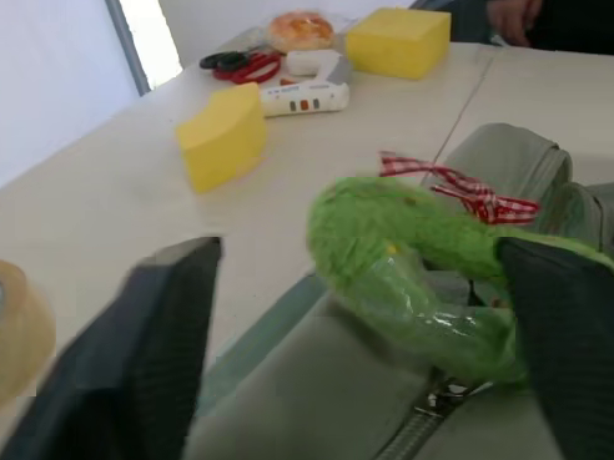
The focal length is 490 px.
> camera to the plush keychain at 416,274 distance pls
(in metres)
0.107 m.
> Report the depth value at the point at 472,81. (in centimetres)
I'd estimate 56.9 cm.
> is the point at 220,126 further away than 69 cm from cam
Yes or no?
no
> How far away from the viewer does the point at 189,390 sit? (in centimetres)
7.9 cm from the camera.
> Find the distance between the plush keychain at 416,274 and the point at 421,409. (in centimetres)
3.4 cm
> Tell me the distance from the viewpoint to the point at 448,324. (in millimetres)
The depth is 103 mm.
